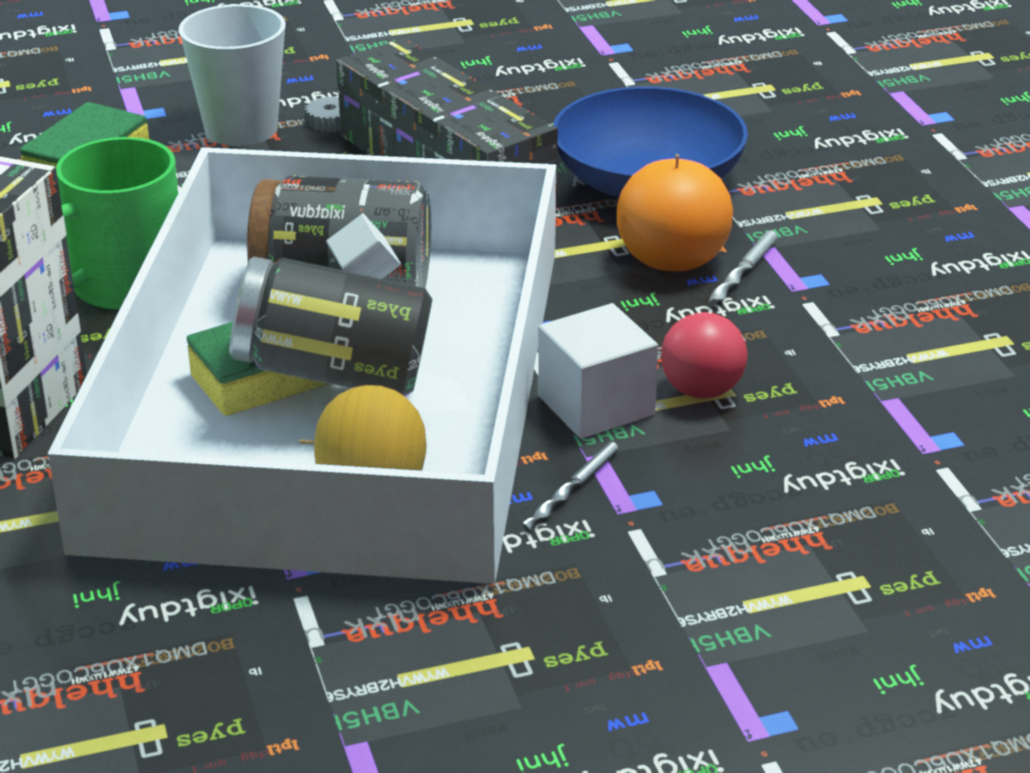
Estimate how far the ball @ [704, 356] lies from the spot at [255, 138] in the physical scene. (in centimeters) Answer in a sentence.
The spot at [255, 138] and the ball @ [704, 356] sit about 51 cm from each other.
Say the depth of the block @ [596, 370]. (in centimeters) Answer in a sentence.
The z-distance from the camera to the block @ [596, 370] is 130 cm.
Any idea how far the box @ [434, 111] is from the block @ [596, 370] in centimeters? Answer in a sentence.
In the real scene, the box @ [434, 111] and the block @ [596, 370] are separated by 35 cm, point to point.
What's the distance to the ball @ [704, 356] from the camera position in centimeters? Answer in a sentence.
In this image, the depth of the ball @ [704, 356] is roughly 132 cm.
